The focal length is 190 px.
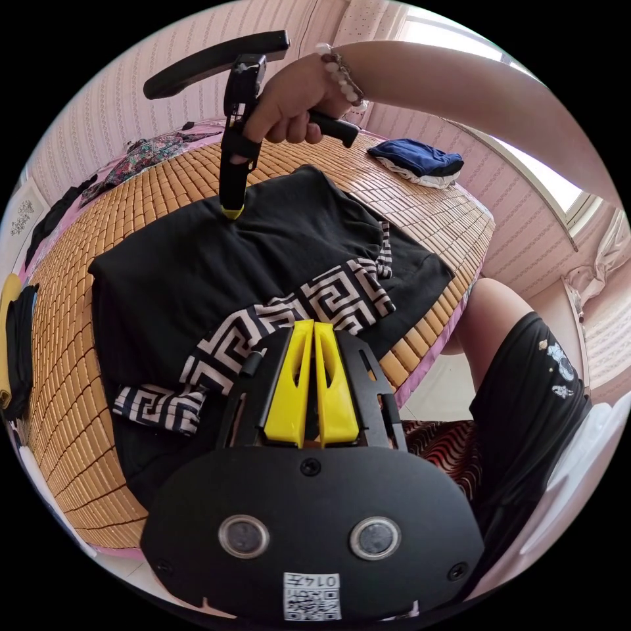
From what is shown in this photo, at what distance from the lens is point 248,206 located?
0.724 feet

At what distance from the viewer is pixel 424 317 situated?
0.716ft

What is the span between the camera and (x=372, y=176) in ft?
1.269

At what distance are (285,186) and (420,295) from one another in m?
0.247

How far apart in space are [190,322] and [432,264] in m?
0.320

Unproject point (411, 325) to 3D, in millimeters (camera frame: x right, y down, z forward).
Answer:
(99, 5, 186)

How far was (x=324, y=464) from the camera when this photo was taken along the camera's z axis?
0.151 ft

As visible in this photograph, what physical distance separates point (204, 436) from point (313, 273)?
7.38 inches

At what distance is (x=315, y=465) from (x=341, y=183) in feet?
1.467

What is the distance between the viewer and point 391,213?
0.311m

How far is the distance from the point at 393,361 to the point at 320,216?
0.215 metres

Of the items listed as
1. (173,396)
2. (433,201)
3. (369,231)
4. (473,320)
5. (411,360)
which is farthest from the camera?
(433,201)

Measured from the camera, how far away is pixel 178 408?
0.365ft

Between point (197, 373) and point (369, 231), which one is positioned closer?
point (197, 373)

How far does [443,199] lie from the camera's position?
1.440ft

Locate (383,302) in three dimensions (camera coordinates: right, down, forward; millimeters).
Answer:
(64, -18, 178)

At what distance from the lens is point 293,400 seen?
0.072 m

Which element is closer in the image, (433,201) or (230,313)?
(230,313)

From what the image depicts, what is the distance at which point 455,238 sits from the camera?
0.336m

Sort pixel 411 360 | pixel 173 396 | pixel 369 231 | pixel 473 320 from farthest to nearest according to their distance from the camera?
pixel 473 320 → pixel 369 231 → pixel 411 360 → pixel 173 396

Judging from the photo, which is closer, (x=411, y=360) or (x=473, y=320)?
(x=411, y=360)

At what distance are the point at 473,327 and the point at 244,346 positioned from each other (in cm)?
39.4

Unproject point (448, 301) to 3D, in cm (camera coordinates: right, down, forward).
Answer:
(19.9, -3.0, 24.4)
